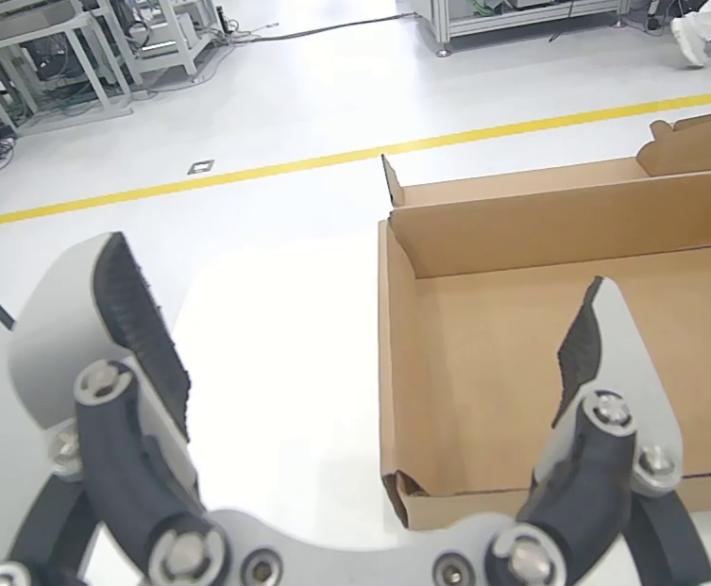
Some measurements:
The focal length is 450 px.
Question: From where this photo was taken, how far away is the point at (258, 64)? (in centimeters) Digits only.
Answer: 325.2

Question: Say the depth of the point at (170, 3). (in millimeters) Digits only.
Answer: 2951

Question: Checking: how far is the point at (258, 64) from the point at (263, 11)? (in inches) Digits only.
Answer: 53.2

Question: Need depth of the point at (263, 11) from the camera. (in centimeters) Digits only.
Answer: 413.4

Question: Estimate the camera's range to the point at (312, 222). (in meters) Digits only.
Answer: 1.794

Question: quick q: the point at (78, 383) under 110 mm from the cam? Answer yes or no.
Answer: yes

